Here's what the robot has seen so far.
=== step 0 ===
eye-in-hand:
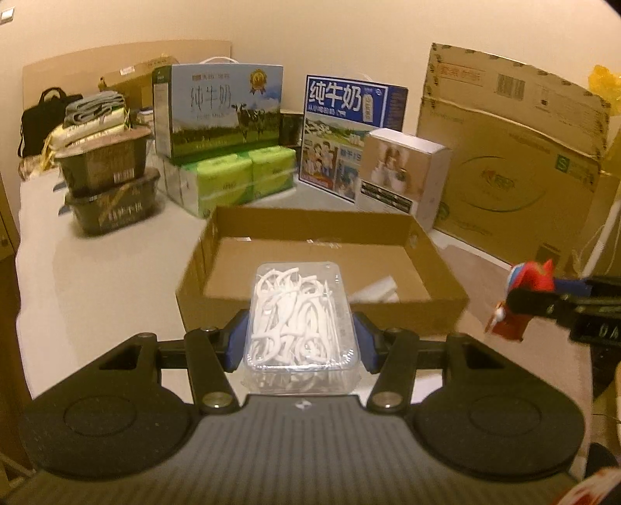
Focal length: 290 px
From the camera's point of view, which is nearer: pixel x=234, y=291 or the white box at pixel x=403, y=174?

Pixel x=234, y=291

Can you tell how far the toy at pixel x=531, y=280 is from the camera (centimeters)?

16.3 cm

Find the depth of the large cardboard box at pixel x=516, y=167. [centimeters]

42.1 cm

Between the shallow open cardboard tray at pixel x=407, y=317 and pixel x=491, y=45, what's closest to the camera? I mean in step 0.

The shallow open cardboard tray at pixel x=407, y=317

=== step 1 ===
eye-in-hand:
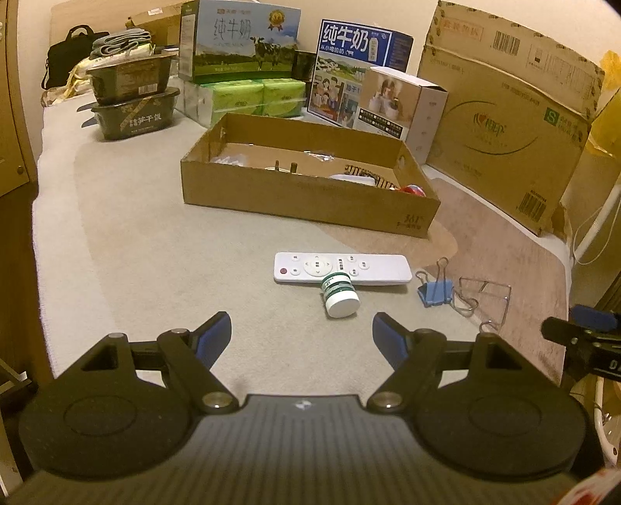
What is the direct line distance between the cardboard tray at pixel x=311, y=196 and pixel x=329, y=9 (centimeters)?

145.7 cm

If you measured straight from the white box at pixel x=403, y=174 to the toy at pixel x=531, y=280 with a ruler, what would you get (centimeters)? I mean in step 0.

33.7 cm

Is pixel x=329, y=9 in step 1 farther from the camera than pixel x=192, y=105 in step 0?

Yes

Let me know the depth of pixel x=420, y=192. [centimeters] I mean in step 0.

45.6 cm

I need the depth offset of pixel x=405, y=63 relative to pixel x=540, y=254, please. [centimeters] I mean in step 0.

55.4 cm

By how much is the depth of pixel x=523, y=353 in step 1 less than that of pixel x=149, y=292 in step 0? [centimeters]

10.8 cm

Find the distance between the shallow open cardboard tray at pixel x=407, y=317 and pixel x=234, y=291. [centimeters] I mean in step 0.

22.7 cm

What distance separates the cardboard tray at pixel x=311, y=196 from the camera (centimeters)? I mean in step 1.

35.1 cm

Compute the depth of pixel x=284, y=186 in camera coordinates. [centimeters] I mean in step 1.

34.2 cm

